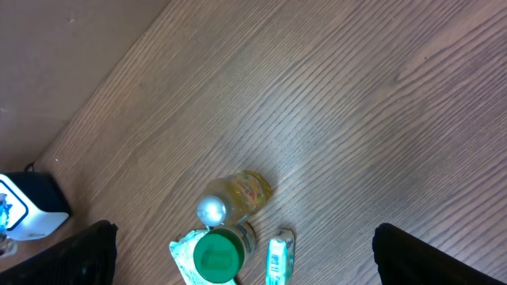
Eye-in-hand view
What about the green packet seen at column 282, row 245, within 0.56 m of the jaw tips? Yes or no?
yes
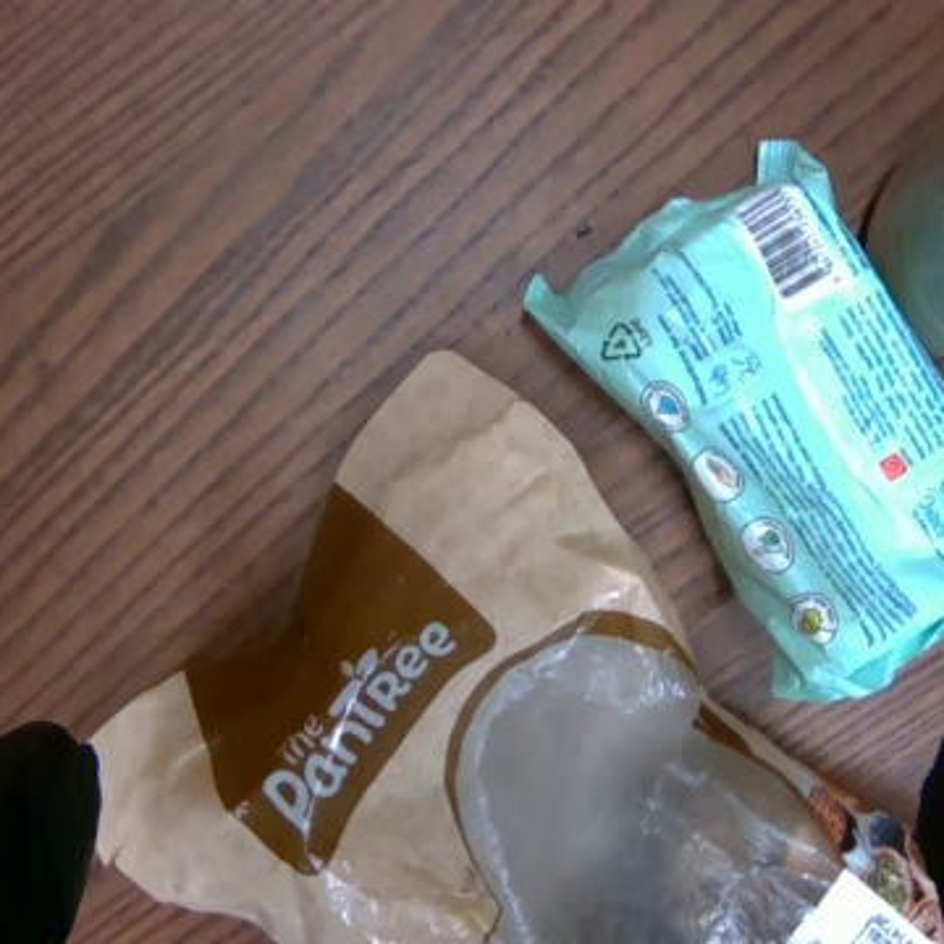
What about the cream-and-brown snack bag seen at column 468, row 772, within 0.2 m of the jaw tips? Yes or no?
yes
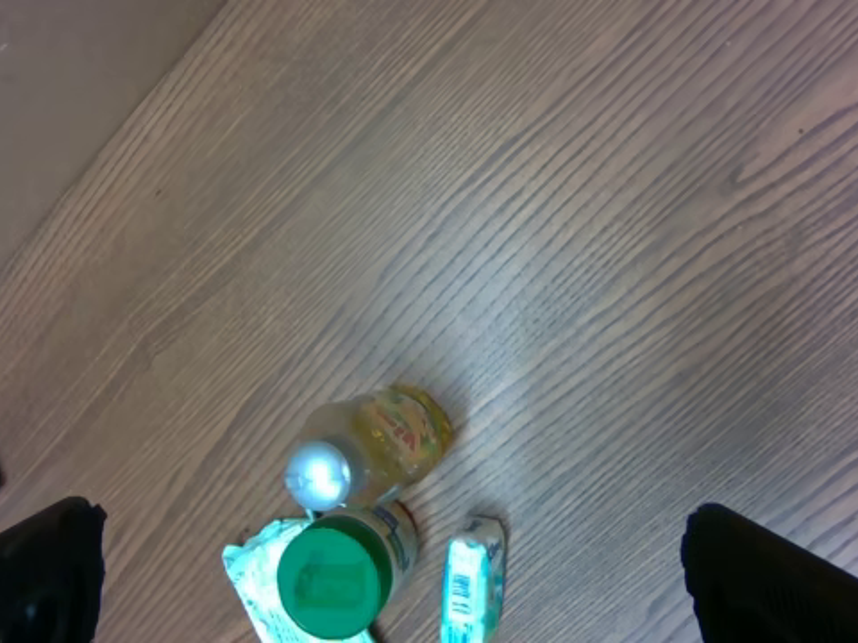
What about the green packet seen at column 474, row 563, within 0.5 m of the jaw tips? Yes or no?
yes
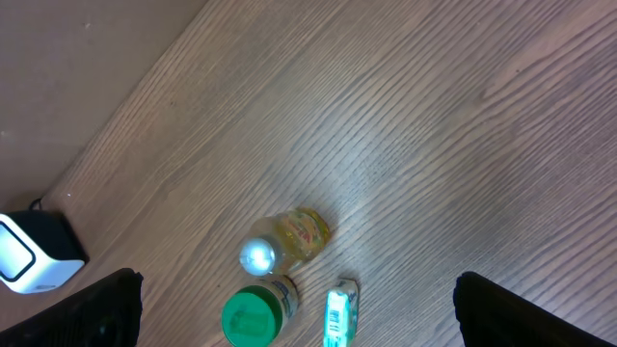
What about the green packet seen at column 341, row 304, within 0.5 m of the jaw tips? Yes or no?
yes
